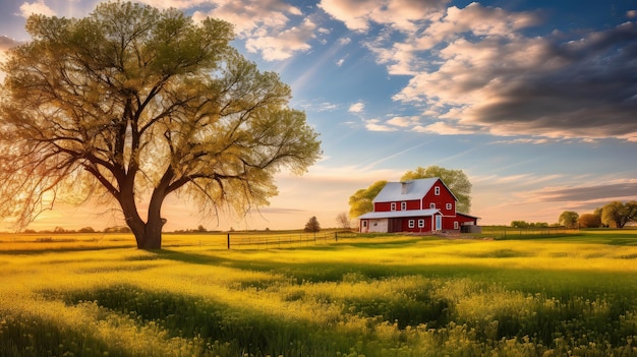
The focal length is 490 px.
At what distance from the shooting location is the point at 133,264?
95.8 feet

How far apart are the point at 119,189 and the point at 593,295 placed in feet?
121

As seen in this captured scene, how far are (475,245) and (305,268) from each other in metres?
27.3

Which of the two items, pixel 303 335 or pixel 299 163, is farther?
pixel 299 163

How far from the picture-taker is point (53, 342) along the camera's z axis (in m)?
10.6

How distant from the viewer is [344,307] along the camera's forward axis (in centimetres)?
1431

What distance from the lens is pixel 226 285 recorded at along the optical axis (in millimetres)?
19375

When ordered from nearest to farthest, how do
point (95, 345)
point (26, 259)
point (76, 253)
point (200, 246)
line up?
point (95, 345), point (26, 259), point (76, 253), point (200, 246)

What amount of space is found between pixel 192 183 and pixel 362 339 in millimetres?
35918

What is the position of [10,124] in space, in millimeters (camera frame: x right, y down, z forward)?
(-22773, -3990, 36188)

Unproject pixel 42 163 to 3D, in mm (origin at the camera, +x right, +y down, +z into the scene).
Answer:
(-21392, -1182, 37875)

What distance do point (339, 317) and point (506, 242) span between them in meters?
44.0

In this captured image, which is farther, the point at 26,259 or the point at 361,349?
the point at 26,259

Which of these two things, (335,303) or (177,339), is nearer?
(177,339)

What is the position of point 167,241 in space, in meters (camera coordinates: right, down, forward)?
(-20.93, 8.74, 67.75)

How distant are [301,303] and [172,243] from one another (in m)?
48.3

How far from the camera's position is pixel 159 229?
141 ft

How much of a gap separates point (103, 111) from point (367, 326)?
3298 centimetres

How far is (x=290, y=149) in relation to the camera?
140 ft

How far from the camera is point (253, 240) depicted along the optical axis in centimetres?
6588

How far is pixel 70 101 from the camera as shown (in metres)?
37.7

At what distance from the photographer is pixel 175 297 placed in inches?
612

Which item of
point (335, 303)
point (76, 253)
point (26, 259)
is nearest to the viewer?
point (335, 303)
